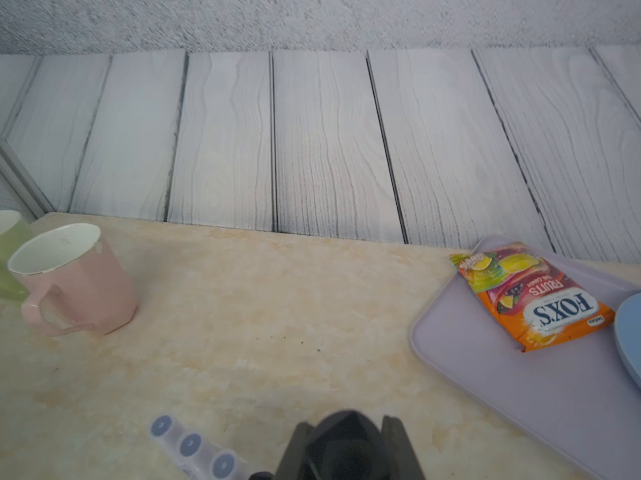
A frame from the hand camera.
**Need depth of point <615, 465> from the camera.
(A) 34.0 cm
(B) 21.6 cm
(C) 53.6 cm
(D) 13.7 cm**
B

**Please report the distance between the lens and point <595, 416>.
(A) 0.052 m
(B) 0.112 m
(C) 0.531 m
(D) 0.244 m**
D

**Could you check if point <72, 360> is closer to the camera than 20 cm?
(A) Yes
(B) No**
B

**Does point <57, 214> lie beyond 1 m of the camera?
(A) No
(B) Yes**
A

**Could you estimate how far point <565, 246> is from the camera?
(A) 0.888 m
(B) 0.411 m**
B

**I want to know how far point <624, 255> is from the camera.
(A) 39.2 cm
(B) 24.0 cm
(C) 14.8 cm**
A

